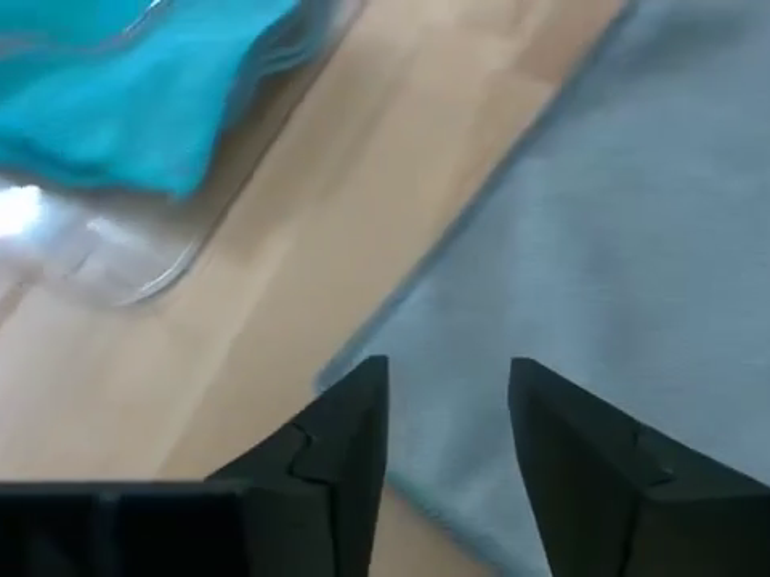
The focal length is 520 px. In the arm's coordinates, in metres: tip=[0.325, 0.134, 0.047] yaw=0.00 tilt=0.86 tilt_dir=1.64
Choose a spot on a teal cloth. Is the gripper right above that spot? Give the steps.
Teal cloth: pixel (106, 119)
Spot straight below the gripper: (459, 446)
Offset right in the image: about -0.137 m
Offset up in the image: about 0.126 m
Image right, in the arm's axes = (cos(yaw), sin(yaw)) = (cos(0.00), sin(0.00)) = (1.000, 0.000)
Image up, in the arm's axes = (-sin(yaw), cos(yaw)) = (0.000, 1.000)
Move = offset right * image right + offset up * image up = -0.137 * (1.000, 0.000) + 0.126 * (0.000, 1.000) = (-0.137, 0.126) m
Target = tip + move = (0.325, 0.134) + (-0.137, 0.126) = (0.188, 0.260) m
Length of the move = sqrt((-0.137)^2 + 0.126^2) = 0.186 m
Lined up (within 0.02 m)? 0.186 >= 0.02, so no
